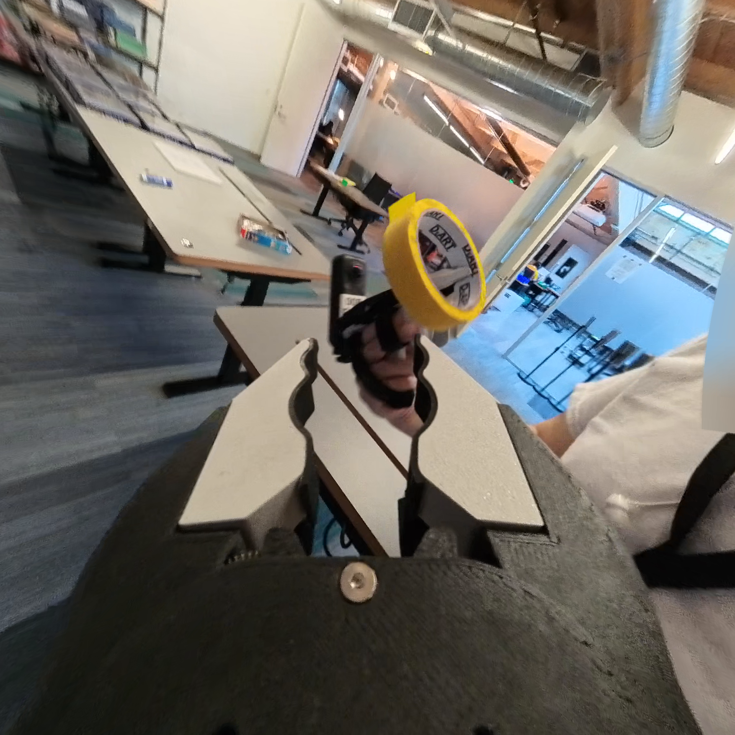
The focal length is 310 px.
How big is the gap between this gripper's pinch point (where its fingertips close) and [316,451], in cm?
51.0

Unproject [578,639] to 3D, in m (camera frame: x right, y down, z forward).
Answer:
(0.030, 0.039, 0.044)

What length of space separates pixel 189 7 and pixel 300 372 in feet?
22.252

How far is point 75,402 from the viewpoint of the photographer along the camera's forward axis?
120.9cm

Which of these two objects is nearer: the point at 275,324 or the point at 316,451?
the point at 316,451

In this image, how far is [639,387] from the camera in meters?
0.354

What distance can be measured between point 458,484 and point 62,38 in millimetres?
3711

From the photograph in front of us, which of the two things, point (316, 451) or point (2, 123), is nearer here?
point (316, 451)

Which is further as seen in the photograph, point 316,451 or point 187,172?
point 187,172

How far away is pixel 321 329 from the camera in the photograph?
970 mm

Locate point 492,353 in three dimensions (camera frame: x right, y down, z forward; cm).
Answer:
(179.6, -20.1, 443.2)

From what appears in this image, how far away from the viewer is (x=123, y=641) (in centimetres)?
4.5

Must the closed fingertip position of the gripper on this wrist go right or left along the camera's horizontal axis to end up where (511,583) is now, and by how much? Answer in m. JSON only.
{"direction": "right", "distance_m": 0.024}

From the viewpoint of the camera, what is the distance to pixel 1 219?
170.2cm

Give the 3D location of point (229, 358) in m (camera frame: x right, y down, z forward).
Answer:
(-0.674, -0.042, 1.510)

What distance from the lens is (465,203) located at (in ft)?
15.282

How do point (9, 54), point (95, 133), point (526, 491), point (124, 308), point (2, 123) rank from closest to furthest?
point (526, 491), point (95, 133), point (124, 308), point (2, 123), point (9, 54)

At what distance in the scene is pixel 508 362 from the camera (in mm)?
4488

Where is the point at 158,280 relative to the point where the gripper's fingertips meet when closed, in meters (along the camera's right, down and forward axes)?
(-1.344, -0.548, 1.829)

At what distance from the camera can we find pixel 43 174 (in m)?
2.207

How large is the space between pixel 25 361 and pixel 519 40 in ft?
18.301

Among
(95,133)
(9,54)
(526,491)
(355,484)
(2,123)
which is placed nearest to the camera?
(526,491)

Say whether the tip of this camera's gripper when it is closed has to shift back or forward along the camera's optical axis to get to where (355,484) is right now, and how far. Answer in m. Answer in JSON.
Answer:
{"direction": "forward", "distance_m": 0.450}

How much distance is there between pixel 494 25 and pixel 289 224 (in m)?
4.567

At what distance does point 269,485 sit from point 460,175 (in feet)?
18.356

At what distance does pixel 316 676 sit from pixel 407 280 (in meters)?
0.193

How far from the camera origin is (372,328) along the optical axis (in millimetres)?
324
